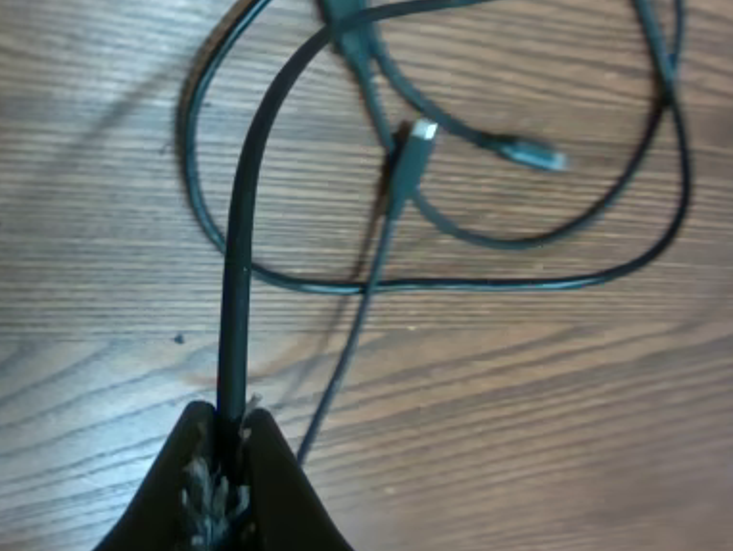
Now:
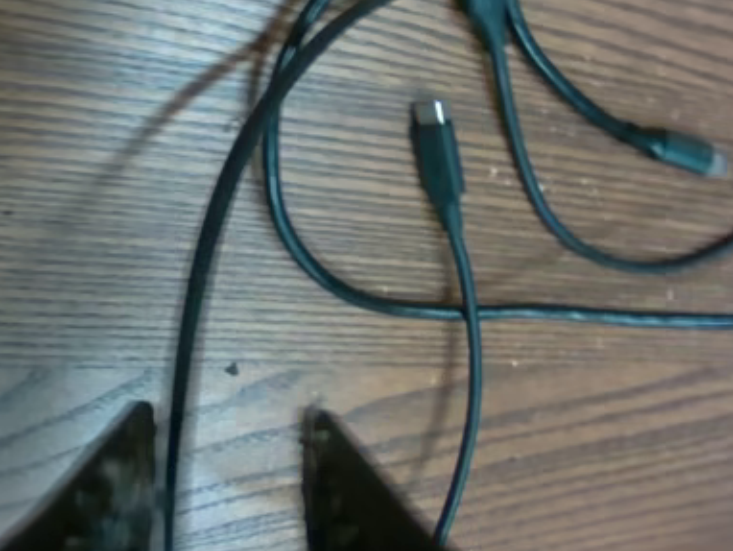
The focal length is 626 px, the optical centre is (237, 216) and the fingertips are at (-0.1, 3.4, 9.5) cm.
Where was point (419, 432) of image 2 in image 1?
[335, 387]
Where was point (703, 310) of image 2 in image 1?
[567, 277]
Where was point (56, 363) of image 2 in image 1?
[40, 338]
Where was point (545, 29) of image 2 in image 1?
[409, 63]
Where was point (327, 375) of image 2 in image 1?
[256, 342]
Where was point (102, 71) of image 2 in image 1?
[64, 115]
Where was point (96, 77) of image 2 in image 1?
[60, 119]
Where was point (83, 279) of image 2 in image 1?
[57, 271]
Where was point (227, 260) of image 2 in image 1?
[169, 252]
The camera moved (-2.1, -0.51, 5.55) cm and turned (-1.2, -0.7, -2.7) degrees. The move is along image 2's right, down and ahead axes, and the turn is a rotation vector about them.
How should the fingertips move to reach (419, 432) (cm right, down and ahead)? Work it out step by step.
Same point in image 1: (335, 387)
Lens distortion: small
Corrected for the turn = (335, 387) rotated by (1.2, 0.7, 2.7) degrees = (334, 378)
Shift in x = 334 − 419 = -85 px
Pixels from centre = 334 − 237 = 97 px
Depth = (focal length × move right − pixels from centre × move ahead) / shift = (626 × (-2.1) − 97 × 5.55) / (-85) = (-1314.6 − 538.35) / (-85) = -1852.95 / (-85) = 21.8 cm
Right of the camera = (x − centre x) × depth / focal length = (419 − 237) × 21.8 / 626 = 6.3 cm
Down from the camera = (y − centre y) × depth / focal length = (432 − 216) × 21.8 / 626 = 7.5 cm
From the fingertips = (right, down, depth) − fingertips = (6.3, 7.5, 21.8) − (-0.1, 3.4, 9.5) = (6.4, 4.1, 12.3) cm
If I closed now, would that point be between the fingertips? no
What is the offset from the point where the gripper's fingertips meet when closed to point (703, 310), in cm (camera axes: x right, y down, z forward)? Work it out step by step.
Same point in image 1: (567, 277)
Lens distortion: small
Corrected for the turn = (567, 277) rotated by (1.2, 0.7, 2.7) degrees = (573, 280)
Shift in x = 573 − 703 = -130 px
Pixels from centre = 573 − 237 = 336 px
Depth = (focal length × move right − pixels from centre × move ahead) / shift = (626 × (-2.1) − 336 × 5.55) / (-130) = (-1314.6 − 1864.8) / (-130) = -3179.4 / (-130) = 24.5 cm
Right of the camera ≈ 18.5 cm
Down from the camera ≈ 3.7 cm
From the fingertips = (right, down, depth) − fingertips = (18.5, 3.7, 24.5) − (-0.1, 3.4, 9.5) = (18.6, 0.3, 15.0) cm
If I closed now, would that point be between the fingertips? no
